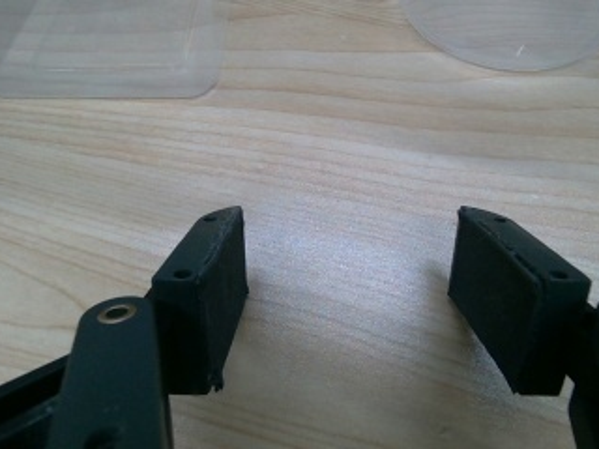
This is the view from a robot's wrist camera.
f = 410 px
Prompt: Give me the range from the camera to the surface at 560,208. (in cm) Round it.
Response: 12 cm.

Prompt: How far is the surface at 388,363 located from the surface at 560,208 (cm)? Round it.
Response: 7 cm.

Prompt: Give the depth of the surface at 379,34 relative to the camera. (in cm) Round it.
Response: 16 cm.

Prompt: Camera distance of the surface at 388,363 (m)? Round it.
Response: 0.10 m.

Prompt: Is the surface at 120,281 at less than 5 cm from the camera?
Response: No.

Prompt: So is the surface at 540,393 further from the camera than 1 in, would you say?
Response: Yes.

